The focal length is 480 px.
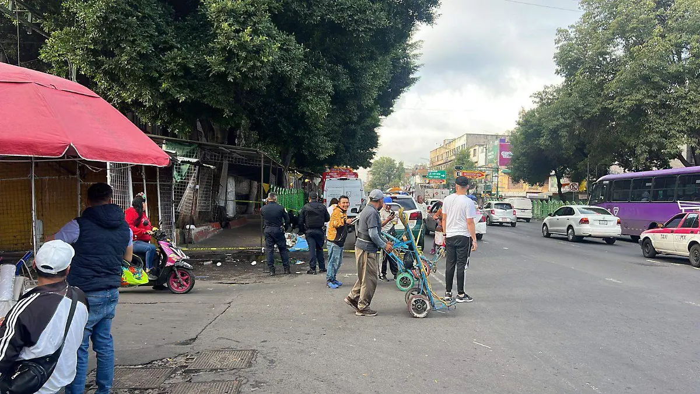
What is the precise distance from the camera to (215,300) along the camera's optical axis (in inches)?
312

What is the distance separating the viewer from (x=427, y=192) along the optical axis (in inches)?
2095

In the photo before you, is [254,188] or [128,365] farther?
[254,188]

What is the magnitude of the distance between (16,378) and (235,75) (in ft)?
31.4

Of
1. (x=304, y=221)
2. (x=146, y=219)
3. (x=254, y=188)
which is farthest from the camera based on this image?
(x=254, y=188)

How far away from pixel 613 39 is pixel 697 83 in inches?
203

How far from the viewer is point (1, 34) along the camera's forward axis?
1564cm

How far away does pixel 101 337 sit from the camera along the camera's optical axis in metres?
3.76

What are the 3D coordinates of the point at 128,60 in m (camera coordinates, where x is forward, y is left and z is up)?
(11.04, 5.05, 3.09)

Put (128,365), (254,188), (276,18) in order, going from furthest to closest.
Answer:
(254,188), (276,18), (128,365)

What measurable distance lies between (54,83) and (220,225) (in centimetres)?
1465

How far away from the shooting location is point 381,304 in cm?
747

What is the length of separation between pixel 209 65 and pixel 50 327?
957 cm

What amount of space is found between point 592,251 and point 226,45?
12608mm

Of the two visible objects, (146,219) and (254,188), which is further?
(254,188)

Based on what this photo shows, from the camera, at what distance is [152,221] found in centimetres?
1334

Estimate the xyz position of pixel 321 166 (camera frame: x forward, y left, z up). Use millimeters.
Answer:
(31047, 1849, 1942)

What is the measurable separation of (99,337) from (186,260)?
7.82 m

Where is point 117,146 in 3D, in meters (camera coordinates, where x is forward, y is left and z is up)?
(3.85, 1.84, 0.40)

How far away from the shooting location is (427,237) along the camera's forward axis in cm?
1950

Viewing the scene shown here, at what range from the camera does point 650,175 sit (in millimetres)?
19281

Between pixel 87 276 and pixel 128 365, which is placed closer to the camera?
pixel 87 276

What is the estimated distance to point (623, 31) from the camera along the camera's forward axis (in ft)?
83.1
